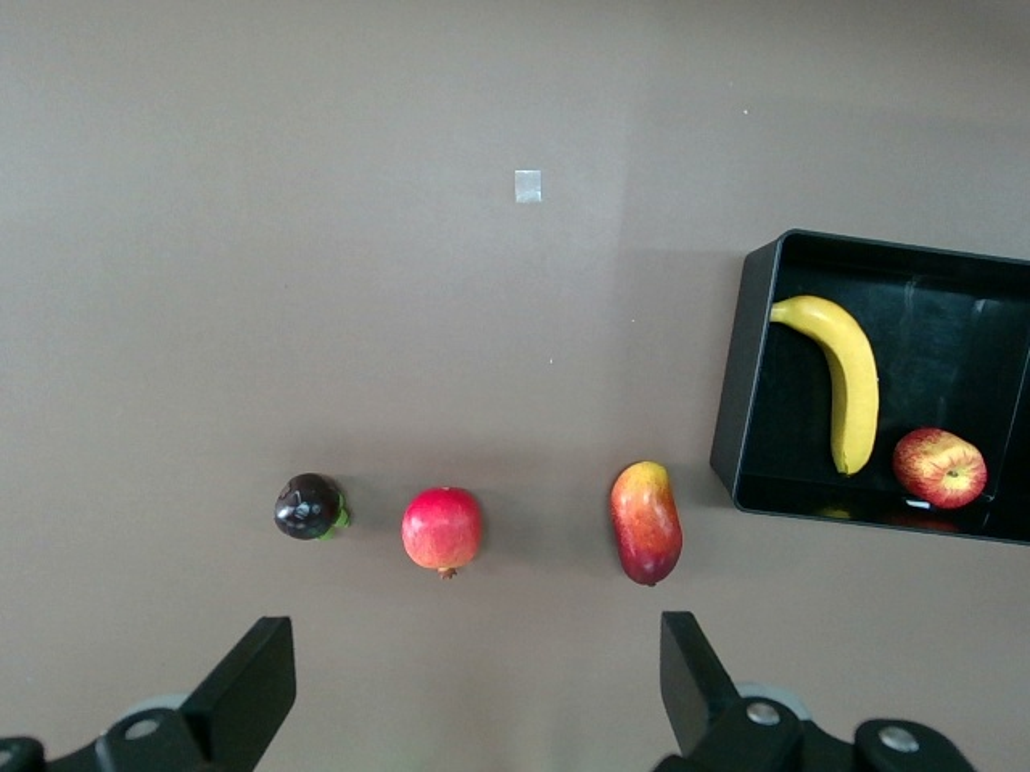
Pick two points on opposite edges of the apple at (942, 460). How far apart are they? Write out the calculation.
Physical size: about 6.4 cm
Edges: (922, 498), (955, 437)
Size in the image = sqrt((955 - 922)^2 + (498 - 437)^2) = 69 px
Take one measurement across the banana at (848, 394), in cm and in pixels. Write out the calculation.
Physical size: about 16.2 cm
Edges: (804, 294), (872, 448)
Size in the image = sqrt((872 - 804)^2 + (448 - 294)^2) = 168 px
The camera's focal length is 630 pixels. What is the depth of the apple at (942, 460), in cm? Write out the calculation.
Distance = focal length * physical size / size in the image = 630 * 6.4 / 69 = 58.4 cm
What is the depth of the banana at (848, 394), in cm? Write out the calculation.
Distance = focal length * physical size / size in the image = 630 * 16.2 / 168 = 60.8 cm
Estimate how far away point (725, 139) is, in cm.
58.5
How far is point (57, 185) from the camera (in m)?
0.587
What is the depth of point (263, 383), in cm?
61.6
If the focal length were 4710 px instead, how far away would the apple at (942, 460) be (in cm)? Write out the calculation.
Distance = focal length * physical size / size in the image = 4710 * 6.4 / 69 = 436.9 cm
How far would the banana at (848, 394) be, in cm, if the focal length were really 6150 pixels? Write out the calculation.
Distance = focal length * physical size / size in the image = 6150 * 16.2 / 168 = 593.0 cm
